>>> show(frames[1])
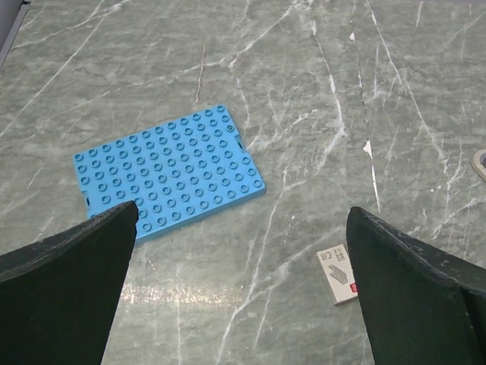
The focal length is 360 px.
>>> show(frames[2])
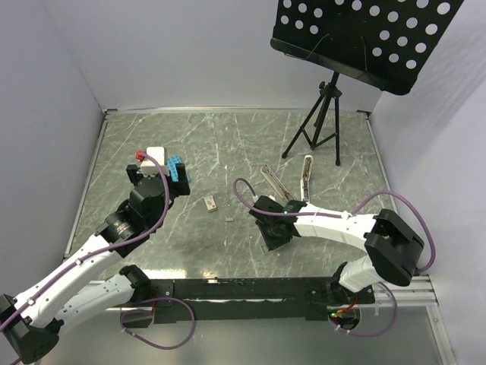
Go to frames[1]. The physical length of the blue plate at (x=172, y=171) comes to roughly 18.8 cm.
